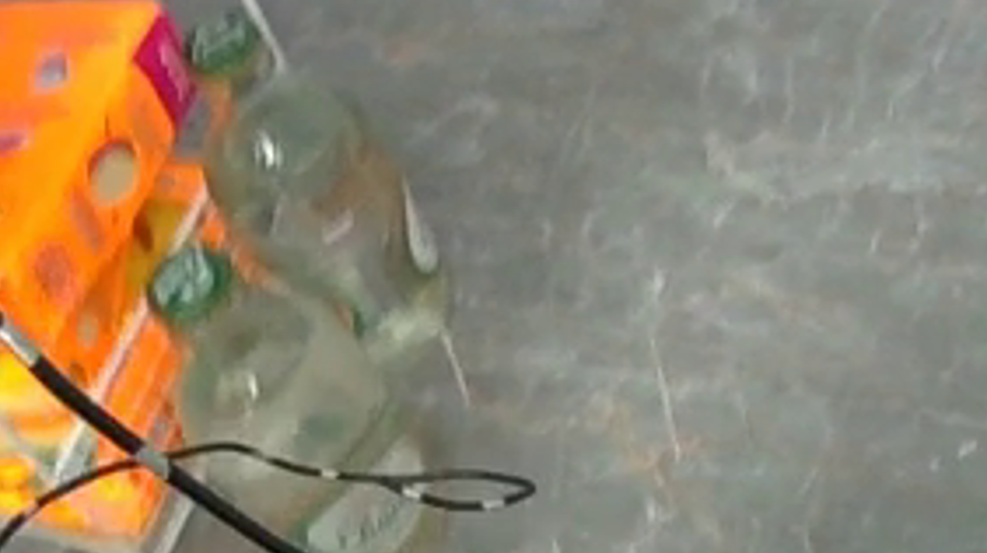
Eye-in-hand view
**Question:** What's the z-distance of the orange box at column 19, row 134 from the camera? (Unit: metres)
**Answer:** Roughly 0.475 metres.

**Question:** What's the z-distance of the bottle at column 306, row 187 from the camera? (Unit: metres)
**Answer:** Roughly 0.466 metres.

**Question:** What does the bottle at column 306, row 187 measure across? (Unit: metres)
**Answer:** The bottle at column 306, row 187: about 0.060 metres.

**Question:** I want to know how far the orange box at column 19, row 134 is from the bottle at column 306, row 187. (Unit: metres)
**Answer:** Best guess: 0.104 metres.

